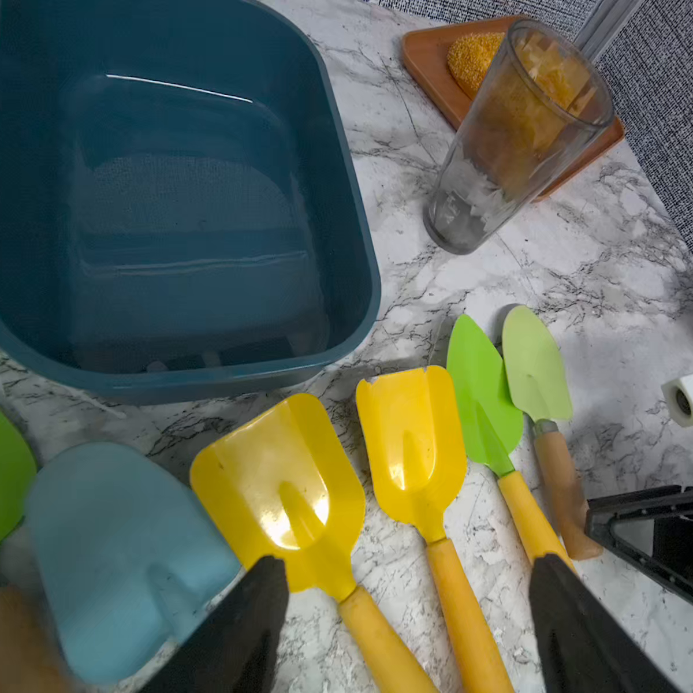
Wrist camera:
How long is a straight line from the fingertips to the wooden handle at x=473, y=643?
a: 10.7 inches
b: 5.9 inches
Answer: b
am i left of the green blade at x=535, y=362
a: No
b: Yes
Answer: b
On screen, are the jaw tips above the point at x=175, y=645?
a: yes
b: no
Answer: a
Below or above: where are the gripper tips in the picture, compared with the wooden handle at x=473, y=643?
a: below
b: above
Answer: b
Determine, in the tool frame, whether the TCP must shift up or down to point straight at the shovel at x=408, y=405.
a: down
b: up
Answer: a
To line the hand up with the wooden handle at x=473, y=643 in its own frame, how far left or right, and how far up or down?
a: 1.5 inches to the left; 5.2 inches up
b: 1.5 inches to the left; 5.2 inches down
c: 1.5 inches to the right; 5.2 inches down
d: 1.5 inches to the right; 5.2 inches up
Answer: c
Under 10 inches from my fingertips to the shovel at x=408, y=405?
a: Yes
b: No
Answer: a
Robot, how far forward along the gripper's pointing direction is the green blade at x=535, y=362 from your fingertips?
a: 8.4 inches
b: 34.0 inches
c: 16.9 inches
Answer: a
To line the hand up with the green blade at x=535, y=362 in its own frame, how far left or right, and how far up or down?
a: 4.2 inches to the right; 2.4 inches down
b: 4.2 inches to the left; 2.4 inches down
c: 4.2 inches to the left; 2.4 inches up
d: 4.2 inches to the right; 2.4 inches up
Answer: a
